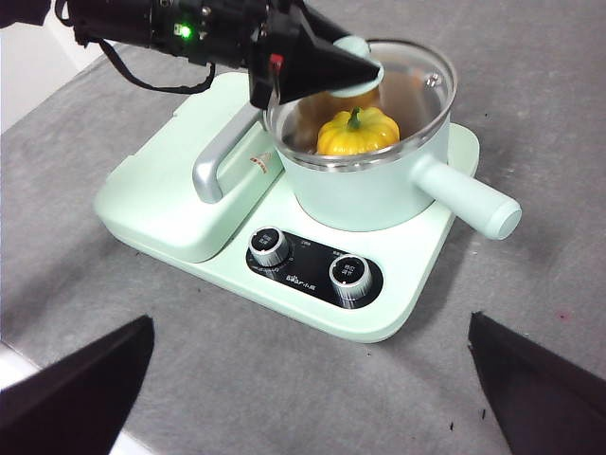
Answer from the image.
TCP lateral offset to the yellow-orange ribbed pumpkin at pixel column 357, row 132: Right 4.3 cm.
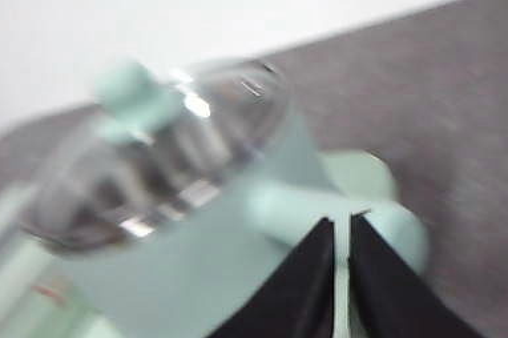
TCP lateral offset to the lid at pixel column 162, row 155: Left 9.4 cm.
